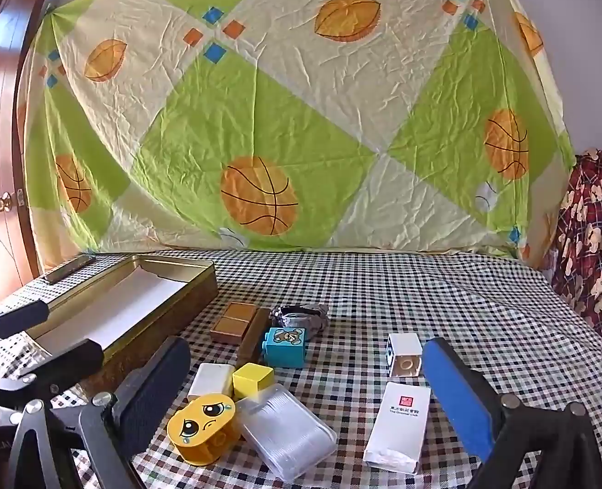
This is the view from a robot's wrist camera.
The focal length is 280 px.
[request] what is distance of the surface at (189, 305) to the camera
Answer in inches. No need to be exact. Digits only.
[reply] 14
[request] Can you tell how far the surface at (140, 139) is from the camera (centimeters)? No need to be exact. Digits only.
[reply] 51
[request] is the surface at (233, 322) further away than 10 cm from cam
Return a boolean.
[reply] true
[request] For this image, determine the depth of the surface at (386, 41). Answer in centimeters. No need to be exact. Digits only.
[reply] 44
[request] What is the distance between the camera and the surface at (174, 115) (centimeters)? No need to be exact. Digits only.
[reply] 50
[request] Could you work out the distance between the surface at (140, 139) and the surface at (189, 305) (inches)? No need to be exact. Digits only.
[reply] 16
